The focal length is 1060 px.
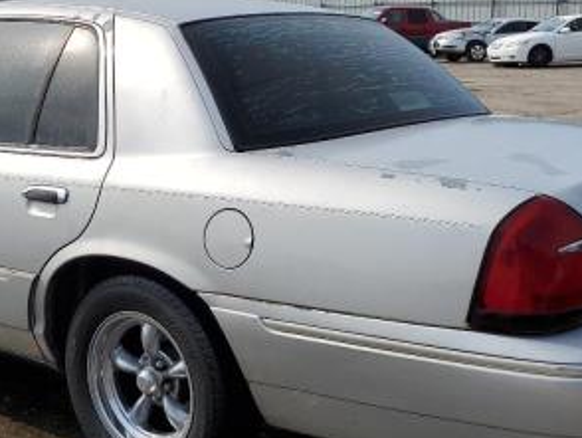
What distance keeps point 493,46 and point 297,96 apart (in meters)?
28.3

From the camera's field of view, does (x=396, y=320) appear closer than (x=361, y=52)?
Yes

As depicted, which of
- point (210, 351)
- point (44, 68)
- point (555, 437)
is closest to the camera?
point (555, 437)

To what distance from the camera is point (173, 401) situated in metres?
3.37

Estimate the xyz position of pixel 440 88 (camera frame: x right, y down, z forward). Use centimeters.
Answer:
(56, -49, 408)

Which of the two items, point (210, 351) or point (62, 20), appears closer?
point (210, 351)

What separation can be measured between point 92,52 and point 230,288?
108 cm

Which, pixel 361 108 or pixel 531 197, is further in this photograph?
pixel 361 108

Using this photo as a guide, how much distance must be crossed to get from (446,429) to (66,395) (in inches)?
81.7

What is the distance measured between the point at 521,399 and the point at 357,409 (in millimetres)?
466

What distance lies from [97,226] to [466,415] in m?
1.31

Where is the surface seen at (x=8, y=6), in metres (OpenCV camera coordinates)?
(-1.09, -0.82, 4.05)

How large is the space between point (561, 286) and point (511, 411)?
0.33 meters

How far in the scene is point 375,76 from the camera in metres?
3.84

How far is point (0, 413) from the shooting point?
162 inches

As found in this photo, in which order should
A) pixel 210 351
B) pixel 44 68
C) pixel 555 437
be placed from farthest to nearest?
pixel 44 68 > pixel 210 351 > pixel 555 437

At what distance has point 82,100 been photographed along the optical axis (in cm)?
354

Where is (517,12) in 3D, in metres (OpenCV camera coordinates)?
(14.01, -12.75, 67.60)

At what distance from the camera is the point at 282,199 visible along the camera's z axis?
292 cm

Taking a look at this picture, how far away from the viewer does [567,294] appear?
2663mm

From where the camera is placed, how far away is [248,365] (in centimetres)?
303

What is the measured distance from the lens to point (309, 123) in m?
3.37

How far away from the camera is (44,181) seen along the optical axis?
3488mm
